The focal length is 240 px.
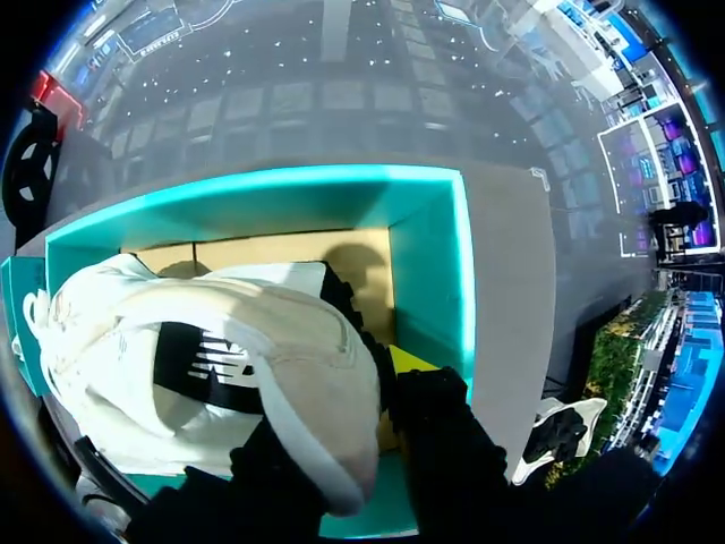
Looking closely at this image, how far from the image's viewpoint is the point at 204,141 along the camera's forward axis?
22.0cm

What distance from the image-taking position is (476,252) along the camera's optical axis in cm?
27.2

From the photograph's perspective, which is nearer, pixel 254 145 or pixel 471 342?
pixel 471 342

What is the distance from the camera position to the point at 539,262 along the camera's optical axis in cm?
29.2

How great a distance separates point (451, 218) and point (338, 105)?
0.742 feet

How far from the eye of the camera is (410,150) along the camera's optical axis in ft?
0.862

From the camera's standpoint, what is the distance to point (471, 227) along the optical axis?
272 mm

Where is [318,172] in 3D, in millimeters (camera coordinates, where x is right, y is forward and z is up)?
(-22, 104, 41)

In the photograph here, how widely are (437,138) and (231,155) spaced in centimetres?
25.3

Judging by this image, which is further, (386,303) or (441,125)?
(441,125)

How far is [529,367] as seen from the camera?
286mm

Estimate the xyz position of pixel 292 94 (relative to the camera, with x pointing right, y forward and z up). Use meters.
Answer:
(-0.094, 0.240, 0.210)

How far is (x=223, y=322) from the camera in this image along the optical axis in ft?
0.208

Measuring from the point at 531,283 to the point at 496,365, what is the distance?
127mm

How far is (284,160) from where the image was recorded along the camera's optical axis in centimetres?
23.7

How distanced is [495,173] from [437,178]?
9.11 inches

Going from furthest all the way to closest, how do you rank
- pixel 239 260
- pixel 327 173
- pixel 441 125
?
1. pixel 441 125
2. pixel 239 260
3. pixel 327 173

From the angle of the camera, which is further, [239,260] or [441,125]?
[441,125]

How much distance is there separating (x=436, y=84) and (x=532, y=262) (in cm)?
29.7

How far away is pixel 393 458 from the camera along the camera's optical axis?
0.223 m

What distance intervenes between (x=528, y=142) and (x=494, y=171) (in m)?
0.127

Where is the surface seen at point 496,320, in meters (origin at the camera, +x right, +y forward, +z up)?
(0.169, 0.276, -0.077)

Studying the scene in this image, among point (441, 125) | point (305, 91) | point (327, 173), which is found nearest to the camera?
point (327, 173)
